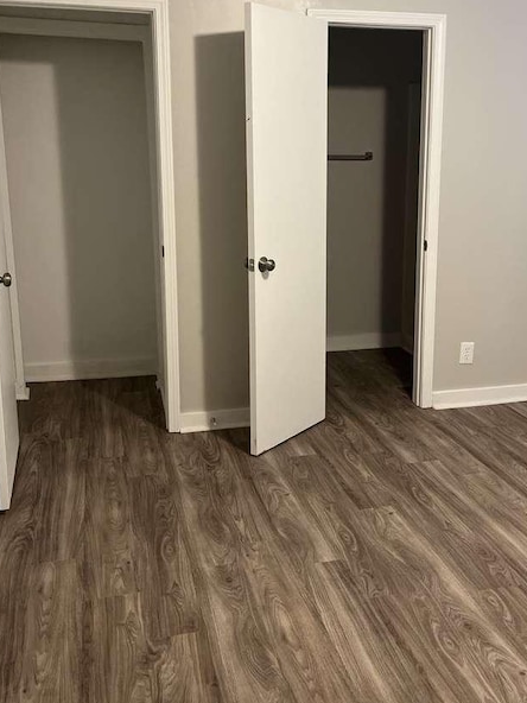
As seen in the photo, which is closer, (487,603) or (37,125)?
(487,603)

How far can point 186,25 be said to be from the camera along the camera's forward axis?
3.26m

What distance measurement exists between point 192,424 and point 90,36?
2254mm

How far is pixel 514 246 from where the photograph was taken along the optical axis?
394 centimetres

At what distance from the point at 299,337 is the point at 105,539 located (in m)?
1.37

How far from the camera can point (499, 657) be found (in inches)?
81.7

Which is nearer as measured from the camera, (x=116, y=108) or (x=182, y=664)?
(x=182, y=664)

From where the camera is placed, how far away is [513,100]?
3.71m

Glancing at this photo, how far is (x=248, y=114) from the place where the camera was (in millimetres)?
3089

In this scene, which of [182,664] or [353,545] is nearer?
[182,664]

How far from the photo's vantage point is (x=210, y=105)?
11.1 feet

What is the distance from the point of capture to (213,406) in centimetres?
377

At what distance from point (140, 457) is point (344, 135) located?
9.11ft

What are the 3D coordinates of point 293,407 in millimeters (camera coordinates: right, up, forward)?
(158, -284, 3629)

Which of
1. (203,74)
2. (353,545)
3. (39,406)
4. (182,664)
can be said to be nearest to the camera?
(182,664)

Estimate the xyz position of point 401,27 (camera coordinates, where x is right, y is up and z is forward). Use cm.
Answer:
(72, 168, 351)

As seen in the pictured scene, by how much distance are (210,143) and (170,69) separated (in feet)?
1.27

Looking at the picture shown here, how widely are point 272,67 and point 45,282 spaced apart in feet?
7.16

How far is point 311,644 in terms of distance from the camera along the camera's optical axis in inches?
85.0

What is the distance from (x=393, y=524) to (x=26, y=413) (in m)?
2.25

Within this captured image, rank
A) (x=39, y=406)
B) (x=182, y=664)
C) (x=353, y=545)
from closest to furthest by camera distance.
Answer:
1. (x=182, y=664)
2. (x=353, y=545)
3. (x=39, y=406)

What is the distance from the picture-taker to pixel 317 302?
3.64 meters

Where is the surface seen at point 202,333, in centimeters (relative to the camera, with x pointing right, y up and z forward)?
(-31, 10, 366)
